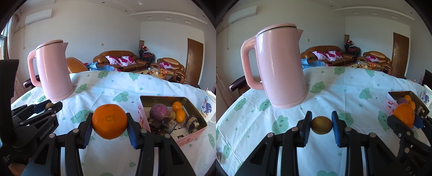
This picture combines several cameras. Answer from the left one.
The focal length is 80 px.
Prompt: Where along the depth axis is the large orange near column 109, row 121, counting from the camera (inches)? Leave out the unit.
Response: 3

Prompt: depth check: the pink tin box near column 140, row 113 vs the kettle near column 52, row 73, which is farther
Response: kettle

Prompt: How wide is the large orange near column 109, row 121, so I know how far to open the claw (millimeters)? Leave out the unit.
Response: 42

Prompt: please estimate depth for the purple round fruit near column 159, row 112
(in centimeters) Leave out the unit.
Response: 16

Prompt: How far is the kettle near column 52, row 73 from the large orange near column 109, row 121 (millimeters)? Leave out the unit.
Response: 275

